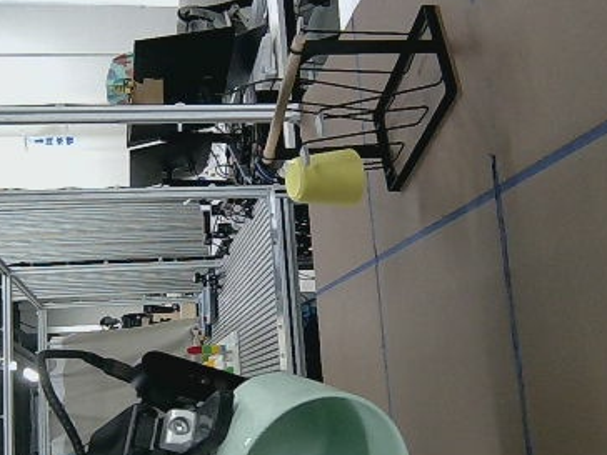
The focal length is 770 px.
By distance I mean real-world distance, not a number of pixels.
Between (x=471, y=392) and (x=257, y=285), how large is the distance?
163.5 centimetres

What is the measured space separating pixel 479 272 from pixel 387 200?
0.304 metres

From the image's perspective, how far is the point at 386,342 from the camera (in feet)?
3.776

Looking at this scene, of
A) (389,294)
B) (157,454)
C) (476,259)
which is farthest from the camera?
(389,294)

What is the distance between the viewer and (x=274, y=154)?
3.503ft

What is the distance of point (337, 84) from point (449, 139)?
48.0 cm

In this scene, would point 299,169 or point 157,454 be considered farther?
point 299,169

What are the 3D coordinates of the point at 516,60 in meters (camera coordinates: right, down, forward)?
(0.200, -0.158, 0.764)

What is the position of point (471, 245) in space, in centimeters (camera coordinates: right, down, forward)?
(18.2, 2.1, 86.7)

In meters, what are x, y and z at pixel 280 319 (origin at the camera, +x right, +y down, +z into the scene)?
(-0.065, 0.264, 2.214)

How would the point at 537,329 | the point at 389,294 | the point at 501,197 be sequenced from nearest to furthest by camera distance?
the point at 537,329 → the point at 501,197 → the point at 389,294

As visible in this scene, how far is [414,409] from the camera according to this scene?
1051 millimetres

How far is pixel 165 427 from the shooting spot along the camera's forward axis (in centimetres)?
37.9

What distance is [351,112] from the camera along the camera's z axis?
1.292 m

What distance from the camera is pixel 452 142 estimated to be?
90.9cm

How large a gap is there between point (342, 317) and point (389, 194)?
335 millimetres

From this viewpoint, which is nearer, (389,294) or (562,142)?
(562,142)

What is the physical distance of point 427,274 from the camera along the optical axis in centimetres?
99.2

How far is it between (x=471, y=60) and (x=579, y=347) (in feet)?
1.117

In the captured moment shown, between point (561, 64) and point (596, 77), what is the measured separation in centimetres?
5.3

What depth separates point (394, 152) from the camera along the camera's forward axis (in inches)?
42.62

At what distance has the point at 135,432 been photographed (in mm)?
393

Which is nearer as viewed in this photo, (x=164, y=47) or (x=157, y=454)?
(x=157, y=454)
